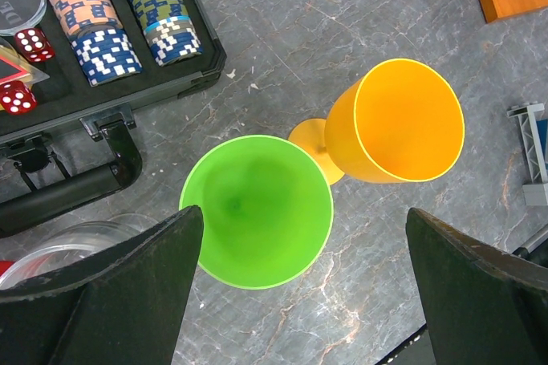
Question: Someone sees this photo reflected in a mirror. Which half, right or left, should they look at to find the orange cup at (388, 136)?
Answer: left

Question: Once the picture is given a quarter turn to the left, is the orange cup at (388, 136) positioned lower or higher than the green cup at (270, 242)?
Answer: higher

